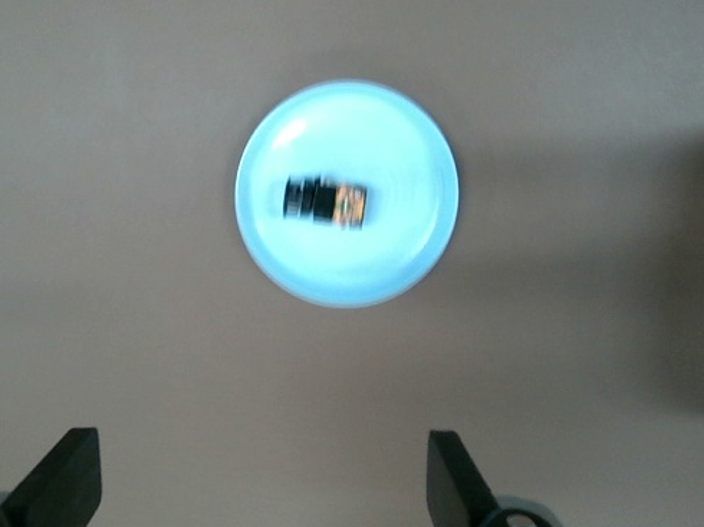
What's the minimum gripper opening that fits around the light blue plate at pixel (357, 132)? Around 18.4 centimeters.
